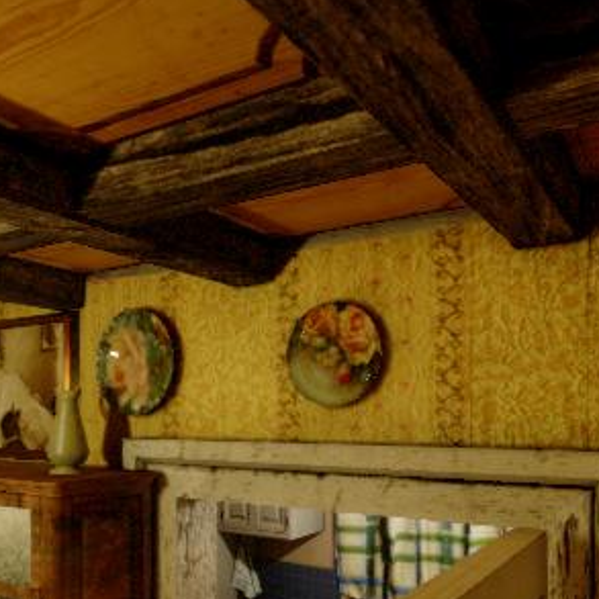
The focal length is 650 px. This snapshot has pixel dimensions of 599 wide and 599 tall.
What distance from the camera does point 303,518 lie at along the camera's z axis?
173 inches

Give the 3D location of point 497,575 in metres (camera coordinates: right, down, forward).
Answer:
(0.35, 0.49, 1.11)

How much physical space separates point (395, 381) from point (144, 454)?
892mm

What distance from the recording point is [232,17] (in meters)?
0.95

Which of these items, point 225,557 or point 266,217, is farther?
point 225,557

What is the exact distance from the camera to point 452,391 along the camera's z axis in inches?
67.4

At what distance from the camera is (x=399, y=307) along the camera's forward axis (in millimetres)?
1825

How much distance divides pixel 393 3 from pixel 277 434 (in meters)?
1.43

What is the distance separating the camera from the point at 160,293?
2.27 meters

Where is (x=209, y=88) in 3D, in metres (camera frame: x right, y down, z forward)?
(-0.15, -0.33, 1.14)

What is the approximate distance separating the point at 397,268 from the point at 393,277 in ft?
0.08

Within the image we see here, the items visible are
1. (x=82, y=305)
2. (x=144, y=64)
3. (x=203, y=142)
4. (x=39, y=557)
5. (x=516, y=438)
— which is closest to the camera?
(x=144, y=64)

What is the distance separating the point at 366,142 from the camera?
1.08 metres

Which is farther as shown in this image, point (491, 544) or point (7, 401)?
point (7, 401)

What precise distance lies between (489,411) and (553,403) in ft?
0.48

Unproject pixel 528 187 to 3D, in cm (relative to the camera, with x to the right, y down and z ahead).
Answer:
(40, -19, 126)

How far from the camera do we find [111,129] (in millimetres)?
1274

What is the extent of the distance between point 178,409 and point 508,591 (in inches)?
50.5

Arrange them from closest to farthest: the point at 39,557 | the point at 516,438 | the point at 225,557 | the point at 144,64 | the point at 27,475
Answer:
the point at 144,64 < the point at 516,438 < the point at 39,557 < the point at 27,475 < the point at 225,557

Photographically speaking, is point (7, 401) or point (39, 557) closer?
point (39, 557)

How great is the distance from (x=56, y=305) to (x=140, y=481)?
78 centimetres

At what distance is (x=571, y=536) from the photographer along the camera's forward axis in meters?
1.48

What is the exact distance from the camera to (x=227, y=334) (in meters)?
2.10
